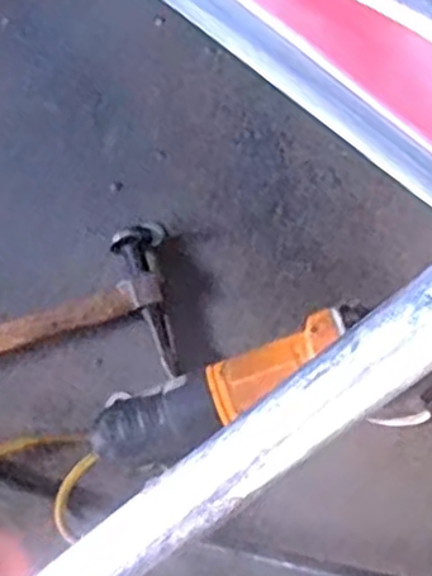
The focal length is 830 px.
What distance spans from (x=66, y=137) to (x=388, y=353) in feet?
2.318

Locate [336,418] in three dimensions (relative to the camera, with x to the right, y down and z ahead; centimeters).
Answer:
(2.3, 2.6, 15.9)

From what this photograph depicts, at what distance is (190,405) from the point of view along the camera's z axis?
2.109 feet

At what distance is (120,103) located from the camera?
0.841m

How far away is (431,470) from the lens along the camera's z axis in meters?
0.669

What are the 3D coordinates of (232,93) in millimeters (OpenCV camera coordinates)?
(18, -189, 823)

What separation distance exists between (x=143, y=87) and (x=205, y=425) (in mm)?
374

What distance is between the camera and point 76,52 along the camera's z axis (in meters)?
0.865

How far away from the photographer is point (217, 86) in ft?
2.721

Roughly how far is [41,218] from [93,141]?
3.63 inches

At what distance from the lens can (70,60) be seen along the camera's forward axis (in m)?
0.862

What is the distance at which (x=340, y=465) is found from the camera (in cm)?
67.9

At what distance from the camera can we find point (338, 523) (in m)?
0.666

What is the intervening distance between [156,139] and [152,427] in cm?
30.6

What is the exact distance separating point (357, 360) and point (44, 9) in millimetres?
806

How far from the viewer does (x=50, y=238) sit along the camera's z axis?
78.4cm

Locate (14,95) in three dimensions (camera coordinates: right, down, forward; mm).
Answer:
(-191, -184, 838)
